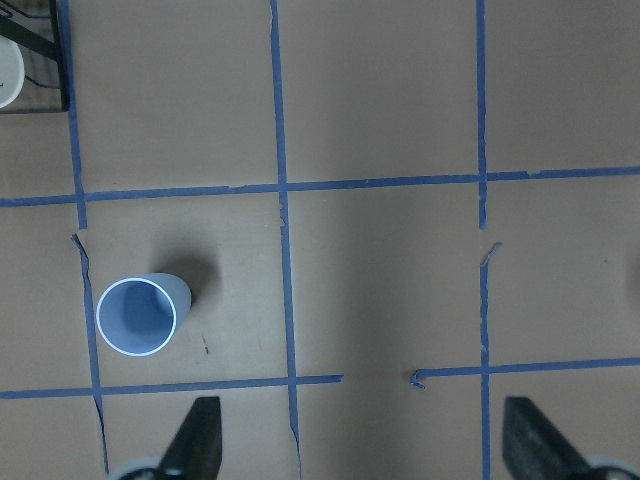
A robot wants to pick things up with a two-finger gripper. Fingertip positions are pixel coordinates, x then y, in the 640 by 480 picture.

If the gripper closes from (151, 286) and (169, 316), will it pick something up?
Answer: No

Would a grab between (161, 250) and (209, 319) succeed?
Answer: No

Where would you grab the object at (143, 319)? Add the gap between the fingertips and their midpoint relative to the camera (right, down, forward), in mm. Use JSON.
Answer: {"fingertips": [[120, 276], [169, 346]], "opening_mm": 90, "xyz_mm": [-190, 77, 490]}

